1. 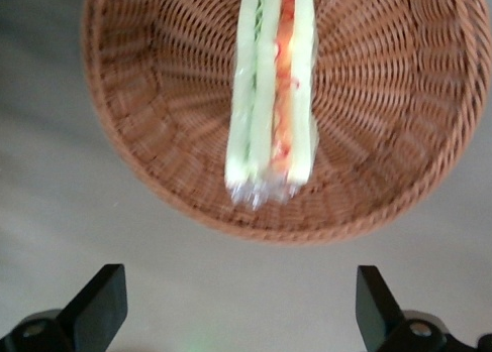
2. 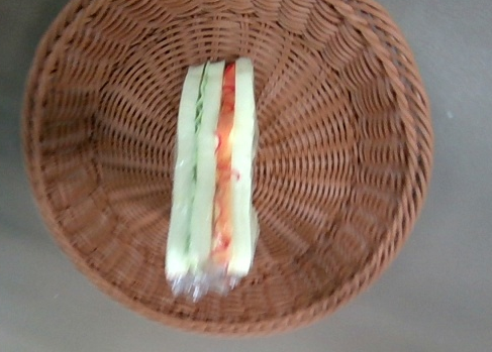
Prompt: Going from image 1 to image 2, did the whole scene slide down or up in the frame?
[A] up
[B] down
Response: [B]

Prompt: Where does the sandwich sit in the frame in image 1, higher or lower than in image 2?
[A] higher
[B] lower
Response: [A]

